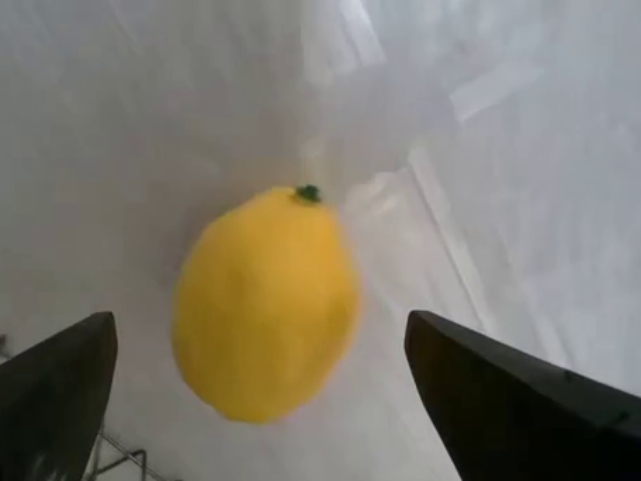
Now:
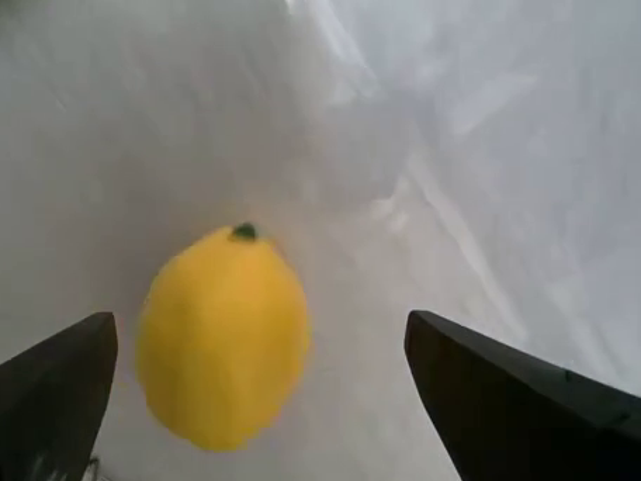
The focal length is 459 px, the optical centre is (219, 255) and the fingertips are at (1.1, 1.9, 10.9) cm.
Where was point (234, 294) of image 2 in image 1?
[296, 260]
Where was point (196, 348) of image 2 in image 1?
[249, 318]
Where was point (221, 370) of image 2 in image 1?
[278, 345]
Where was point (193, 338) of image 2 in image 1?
[247, 307]
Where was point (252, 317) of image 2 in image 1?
[315, 288]
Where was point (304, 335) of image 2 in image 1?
[357, 312]
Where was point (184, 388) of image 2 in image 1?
[236, 360]
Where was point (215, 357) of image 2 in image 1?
[270, 330]
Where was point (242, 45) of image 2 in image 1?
out of view
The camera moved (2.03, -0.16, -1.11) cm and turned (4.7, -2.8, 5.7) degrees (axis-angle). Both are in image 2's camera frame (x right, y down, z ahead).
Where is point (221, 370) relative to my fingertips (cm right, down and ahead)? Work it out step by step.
Same point in image 1: (278, 345)
Lens distortion: small
Corrected for the turn = (278, 345) rotated by (-4.7, 2.8, -5.7) degrees = (313, 378)
Disparity in x = 313 - 221 = 92 px
Pixels from centre = 313 - 219 = 94 px
Depth = (focal length × move right - pixels from centre × move ahead) / disparity = (459 × 2.03 - 94 × (-1.11)) / 92 = (931.77 - (-104.34)) / 92 = 1036.11 / 92 = 11.3 cm
Right of the camera = (x - centre x) × depth / focal length = (221 - 219) × 11.3 / 459 = 0.0 cm
Down from the camera = (y - centre y) × depth / focal length = (370 - 255) × 11.3 / 459 = 2.8 cm
Offset = (right, down, depth) - fingertips = (0.0, 2.8, 11.3) - (1.1, 1.9, 10.9) = (-1.1, 0.9, 0.4) cm
Would closing now pinch that exact spot? maybe
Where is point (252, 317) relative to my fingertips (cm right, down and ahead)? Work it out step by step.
Same point in image 1: (315, 288)
Lens distortion: small
Corrected for the turn = (315, 288) rotated by (-4.7, 2.8, -5.7) degrees = (344, 316)
Disparity in x = 344 - 252 = 92 px
Pixels from centre = 344 - 219 = 125 px
Depth = (focal length × move right - pixels from centre × move ahead) / disparity = (459 × 2.03 - 125 × (-1.11)) / 92 = (931.77 - (-138.75)) / 92 = 1070.52 / 92 = 11.6 cm
Right of the camera = (x - centre x) × depth / focal length = (252 - 219) × 11.6 / 459 = 0.8 cm
Down from the camera = (y - centre y) × depth / focal length = (317 - 255) × 11.6 / 459 = 1.6 cm
Offset = (right, down, depth) - fingertips = (0.8, 1.6, 11.6) - (1.1, 1.9, 10.9) = (-0.3, -0.3, 0.7) cm
Would closing now pinch that exact spot? maybe
